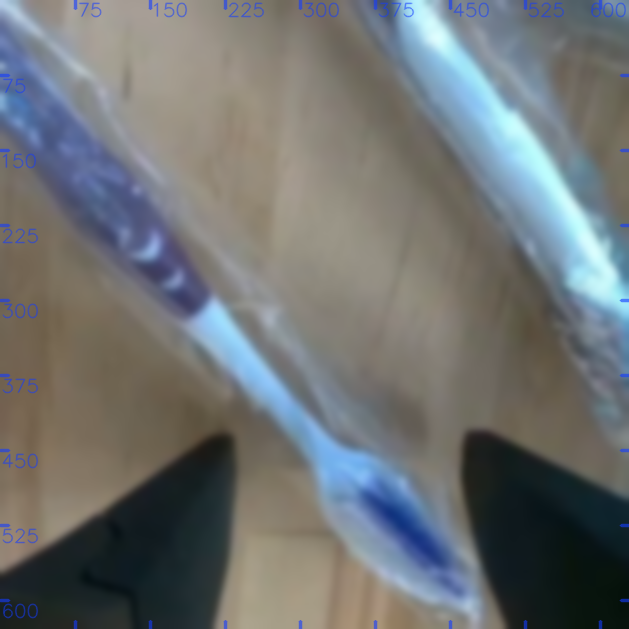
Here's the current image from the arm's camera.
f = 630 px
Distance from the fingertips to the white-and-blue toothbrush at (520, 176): 52 mm.
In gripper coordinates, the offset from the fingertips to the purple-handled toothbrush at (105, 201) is 40 mm to the left, 43 mm up and 1 mm forward.
